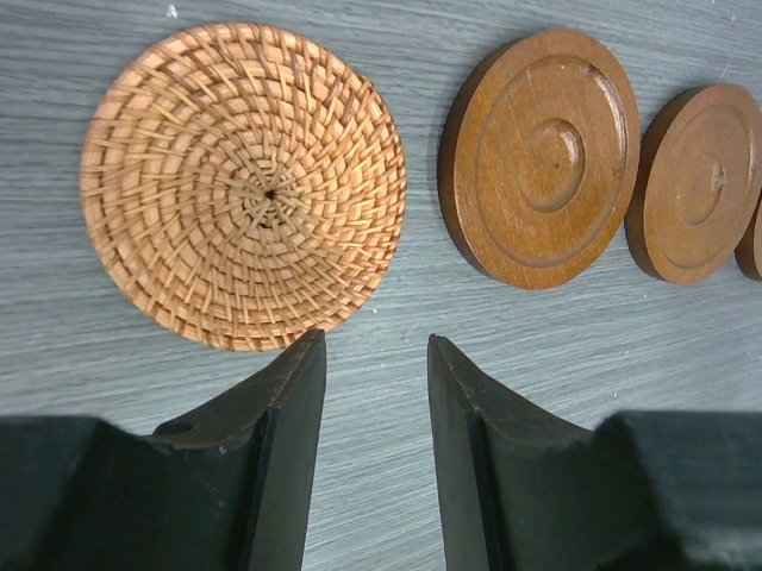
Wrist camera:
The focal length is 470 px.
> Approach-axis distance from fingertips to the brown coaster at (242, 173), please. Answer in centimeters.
4.0 centimeters
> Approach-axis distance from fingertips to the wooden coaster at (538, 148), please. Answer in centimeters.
9.2 centimeters
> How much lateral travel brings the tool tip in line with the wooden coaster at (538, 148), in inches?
right by 2.7 inches
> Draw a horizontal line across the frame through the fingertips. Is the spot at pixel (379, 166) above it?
yes
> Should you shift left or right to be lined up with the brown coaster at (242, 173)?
left
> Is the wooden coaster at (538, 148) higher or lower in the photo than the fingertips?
higher
